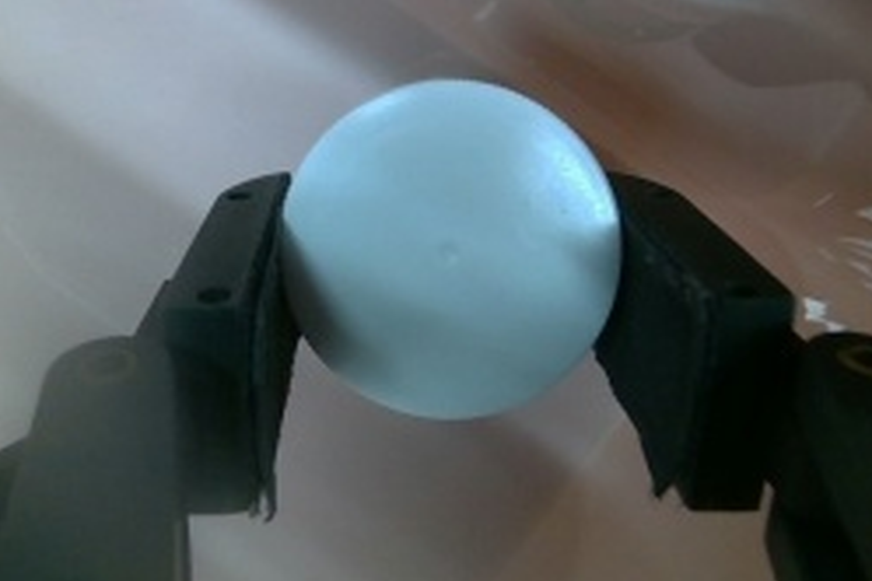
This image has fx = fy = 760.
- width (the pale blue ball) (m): 0.04
